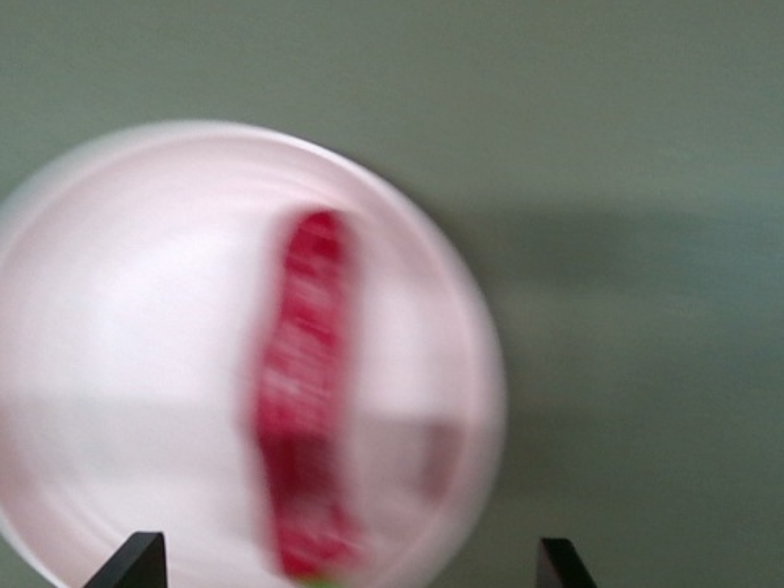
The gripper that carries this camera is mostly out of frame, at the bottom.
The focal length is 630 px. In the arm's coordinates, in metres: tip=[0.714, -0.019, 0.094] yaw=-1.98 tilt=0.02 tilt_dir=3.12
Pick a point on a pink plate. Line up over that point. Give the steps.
Pink plate: pixel (111, 294)
Going straight down, the gripper lands at: (365, 466)
Gap right in the picture ≈ -0.097 m
Gap up in the picture ≈ 0.070 m
Picture right, in the arm's axes = (cos(yaw), sin(yaw)) = (cos(-1.98), sin(-1.98)) = (-0.398, -0.917)
Picture up, in the arm's axes = (-sin(yaw), cos(yaw)) = (0.917, -0.398)
Move = gap right × picture right + gap up × picture up = -0.097 × (-0.398, -0.917) + 0.070 × (0.917, -0.398) = (0.103, 0.061) m
Goal = tip + move = (0.714, -0.019) + (0.103, 0.061) = (0.817, 0.042) m
Length of the move = √(0.103² + 0.061²) = 0.120 m
Lined up already (within 0.02 m)? 0.120 ≥ 0.02, so no
